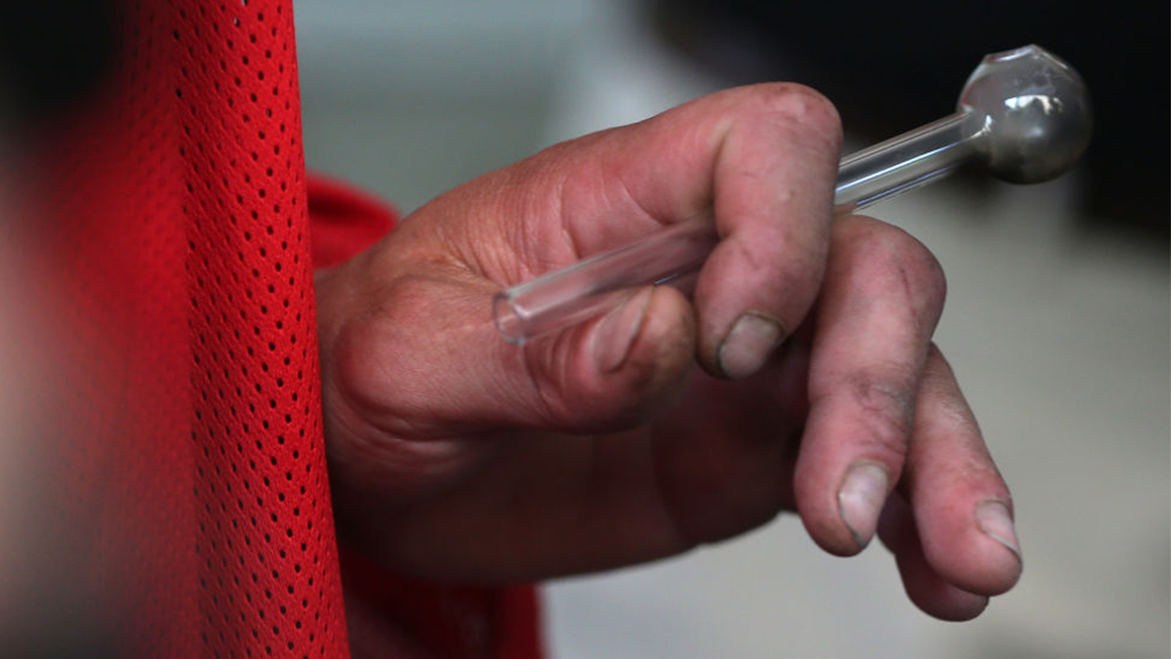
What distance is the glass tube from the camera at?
322 mm

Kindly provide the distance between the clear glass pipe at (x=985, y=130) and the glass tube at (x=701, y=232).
61 mm

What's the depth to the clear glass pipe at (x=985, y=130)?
342 mm

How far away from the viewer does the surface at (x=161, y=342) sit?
353 mm

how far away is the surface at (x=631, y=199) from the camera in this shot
342 mm

